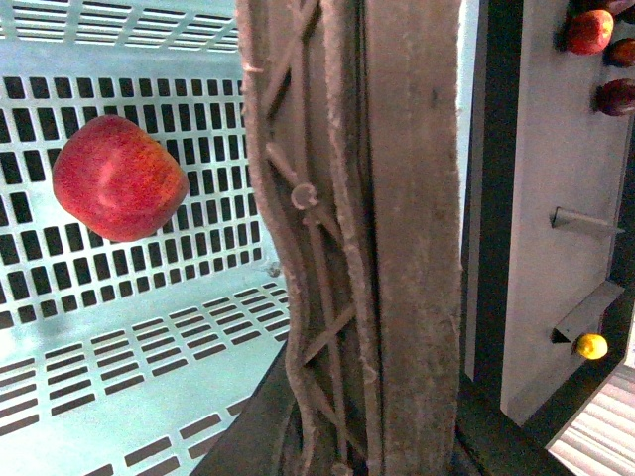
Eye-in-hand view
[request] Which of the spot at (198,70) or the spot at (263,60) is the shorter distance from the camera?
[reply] spot at (263,60)
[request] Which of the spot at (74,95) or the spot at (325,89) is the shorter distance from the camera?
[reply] spot at (325,89)
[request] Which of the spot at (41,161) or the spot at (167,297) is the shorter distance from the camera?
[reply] spot at (41,161)
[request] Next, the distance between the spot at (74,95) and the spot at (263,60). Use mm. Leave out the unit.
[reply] 259
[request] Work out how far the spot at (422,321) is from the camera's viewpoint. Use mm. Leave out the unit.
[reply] 67
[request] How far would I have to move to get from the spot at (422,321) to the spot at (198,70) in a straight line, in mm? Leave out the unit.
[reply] 296
